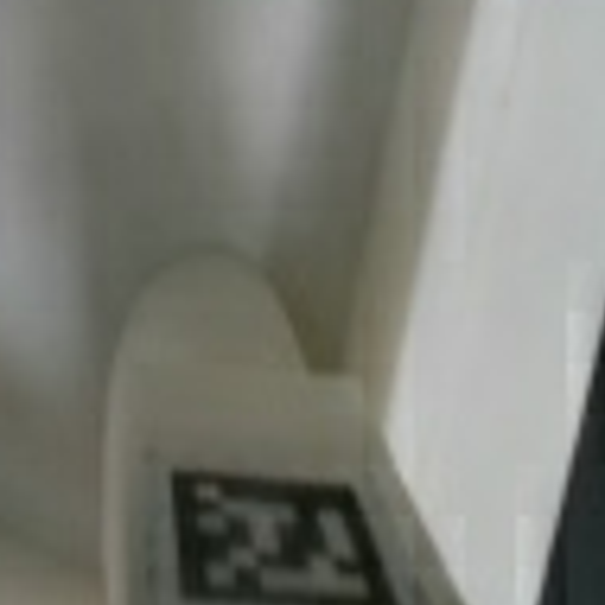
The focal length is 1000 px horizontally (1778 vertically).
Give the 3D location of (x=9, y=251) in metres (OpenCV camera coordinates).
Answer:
(-0.046, -0.004, 0.154)

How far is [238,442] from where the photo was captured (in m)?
0.113

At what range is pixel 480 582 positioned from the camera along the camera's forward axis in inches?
5.85

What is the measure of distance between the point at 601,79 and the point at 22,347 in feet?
0.291

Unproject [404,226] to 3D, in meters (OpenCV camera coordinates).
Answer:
(0.015, -0.006, 0.149)

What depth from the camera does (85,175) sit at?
15.5cm

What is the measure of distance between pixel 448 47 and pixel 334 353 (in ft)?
0.122

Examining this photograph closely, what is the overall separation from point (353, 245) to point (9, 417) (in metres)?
0.057

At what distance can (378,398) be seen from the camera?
14.7cm

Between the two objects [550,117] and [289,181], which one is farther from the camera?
[289,181]

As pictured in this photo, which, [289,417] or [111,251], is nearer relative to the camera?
[289,417]

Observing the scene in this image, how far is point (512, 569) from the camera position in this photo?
0.489 ft

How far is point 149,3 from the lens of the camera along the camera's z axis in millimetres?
153

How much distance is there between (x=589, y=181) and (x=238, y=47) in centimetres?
5.3

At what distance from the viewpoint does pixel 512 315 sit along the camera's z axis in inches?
5.65

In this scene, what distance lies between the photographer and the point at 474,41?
0.450ft

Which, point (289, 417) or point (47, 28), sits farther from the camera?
point (47, 28)

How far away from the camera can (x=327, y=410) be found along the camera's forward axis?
0.123 meters

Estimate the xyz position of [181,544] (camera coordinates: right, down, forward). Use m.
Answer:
(-0.011, 0.013, 0.094)

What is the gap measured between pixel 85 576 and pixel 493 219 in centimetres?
7.2

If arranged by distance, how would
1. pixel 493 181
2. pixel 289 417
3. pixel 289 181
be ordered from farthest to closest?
pixel 289 181 > pixel 493 181 > pixel 289 417

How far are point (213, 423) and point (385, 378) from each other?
3.8 cm

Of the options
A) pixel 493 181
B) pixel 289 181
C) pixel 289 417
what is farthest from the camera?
pixel 289 181
